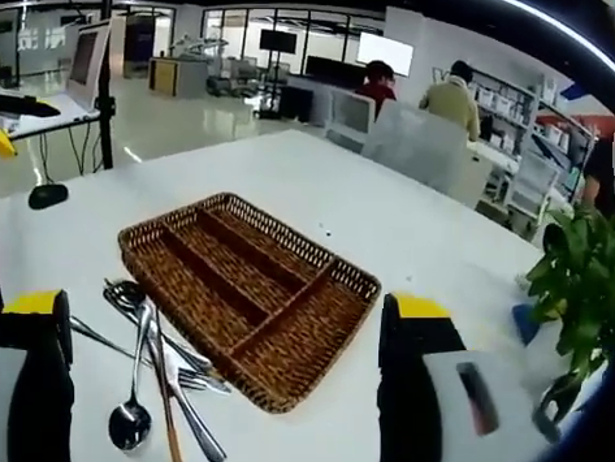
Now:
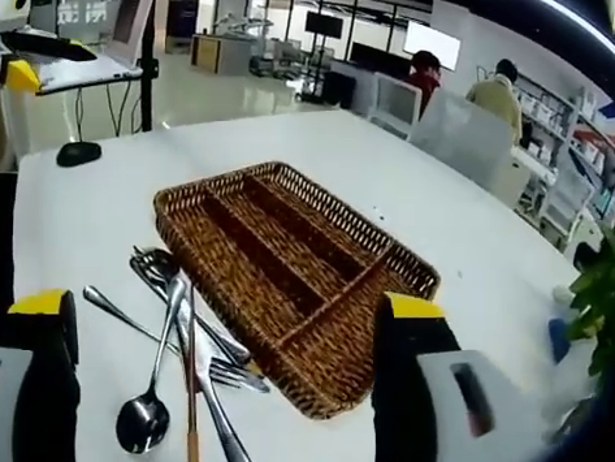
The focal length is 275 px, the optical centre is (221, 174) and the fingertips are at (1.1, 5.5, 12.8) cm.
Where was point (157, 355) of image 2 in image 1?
[134, 369]
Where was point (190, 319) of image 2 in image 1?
[158, 337]
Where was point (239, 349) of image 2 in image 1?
[202, 360]
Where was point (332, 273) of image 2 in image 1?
[279, 290]
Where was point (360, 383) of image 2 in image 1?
[310, 381]
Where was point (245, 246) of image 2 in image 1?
[200, 273]
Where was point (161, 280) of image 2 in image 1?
[131, 307]
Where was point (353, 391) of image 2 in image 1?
[304, 388]
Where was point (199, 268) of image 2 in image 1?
[161, 295]
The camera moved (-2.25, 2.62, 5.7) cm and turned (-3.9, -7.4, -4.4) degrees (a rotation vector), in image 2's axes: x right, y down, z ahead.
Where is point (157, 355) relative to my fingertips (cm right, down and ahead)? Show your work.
In image 1: (134, 369)
Lens distortion: too large to triangulate
Depth: about 22.6 cm
Right of the camera: about -6.4 cm
Down from the camera: about 18.1 cm
From the fingertips = (right, down, depth) - fingertips = (-6.4, 18.1, 22.6) - (1.1, 5.5, 12.8) = (-7.5, 12.6, 9.8) cm
If I closed now, would that point be between the fingertips? no
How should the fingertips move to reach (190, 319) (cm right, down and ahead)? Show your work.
In image 1: (158, 337)
Lens distortion: too large to triangulate
Depth: about 26.5 cm
Right of the camera: about -3.3 cm
Down from the camera: about 15.6 cm
From the fingertips = (right, down, depth) - fingertips = (-3.3, 15.6, 26.5) - (1.1, 5.5, 12.8) = (-4.4, 10.1, 13.7) cm
If I closed now, would that point be between the fingertips? no
